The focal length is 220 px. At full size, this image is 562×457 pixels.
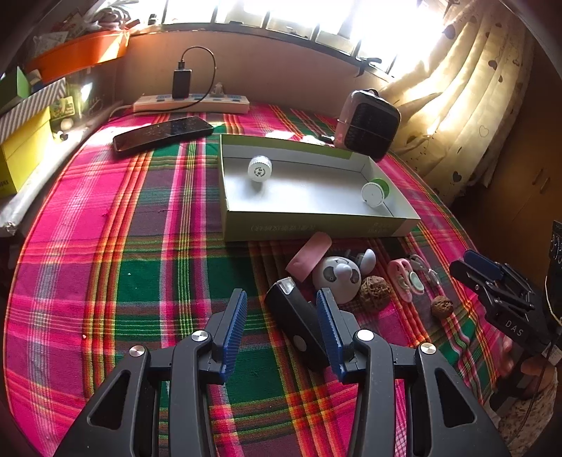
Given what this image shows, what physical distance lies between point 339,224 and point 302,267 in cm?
6.5

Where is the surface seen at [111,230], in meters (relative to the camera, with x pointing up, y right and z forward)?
(0.008, -0.158, 0.156)

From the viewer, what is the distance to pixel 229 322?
0.286 ft

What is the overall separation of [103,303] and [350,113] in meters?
0.43

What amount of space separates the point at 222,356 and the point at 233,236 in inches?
4.74

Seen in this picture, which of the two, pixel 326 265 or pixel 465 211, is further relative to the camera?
pixel 465 211

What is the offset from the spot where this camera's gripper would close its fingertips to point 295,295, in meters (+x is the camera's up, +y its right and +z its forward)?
(-0.003, 0.010, 0.008)

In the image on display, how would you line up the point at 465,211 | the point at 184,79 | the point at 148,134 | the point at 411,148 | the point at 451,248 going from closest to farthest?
1. the point at 148,134
2. the point at 451,248
3. the point at 184,79
4. the point at 411,148
5. the point at 465,211

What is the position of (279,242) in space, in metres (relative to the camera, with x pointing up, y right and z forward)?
(-0.003, -0.001, 0.201)

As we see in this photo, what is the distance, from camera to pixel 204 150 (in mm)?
270

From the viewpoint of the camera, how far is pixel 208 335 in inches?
3.02

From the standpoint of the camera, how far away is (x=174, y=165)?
0.24 meters

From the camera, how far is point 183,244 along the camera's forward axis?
0.561 ft

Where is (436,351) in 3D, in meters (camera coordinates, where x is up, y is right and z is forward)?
(-0.044, 0.061, 0.060)

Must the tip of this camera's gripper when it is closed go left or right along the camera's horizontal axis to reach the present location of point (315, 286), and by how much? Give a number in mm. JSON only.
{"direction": "right", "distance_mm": 29}

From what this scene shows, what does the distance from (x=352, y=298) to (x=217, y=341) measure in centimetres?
13.2

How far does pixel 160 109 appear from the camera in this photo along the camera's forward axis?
33.5cm

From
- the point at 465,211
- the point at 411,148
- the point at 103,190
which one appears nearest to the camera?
the point at 103,190

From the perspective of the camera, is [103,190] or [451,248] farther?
[451,248]

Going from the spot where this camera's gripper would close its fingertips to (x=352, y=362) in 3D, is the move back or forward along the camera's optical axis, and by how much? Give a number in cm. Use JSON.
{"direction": "back", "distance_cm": 6.3}

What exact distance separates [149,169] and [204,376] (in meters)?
0.25

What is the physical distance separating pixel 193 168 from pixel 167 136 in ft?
0.28

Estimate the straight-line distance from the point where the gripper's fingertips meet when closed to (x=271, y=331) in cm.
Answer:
3.5

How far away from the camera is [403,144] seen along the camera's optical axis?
0.62 meters

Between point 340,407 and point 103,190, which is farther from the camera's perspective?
point 103,190

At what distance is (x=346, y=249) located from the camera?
218 millimetres

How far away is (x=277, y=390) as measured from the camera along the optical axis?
118mm
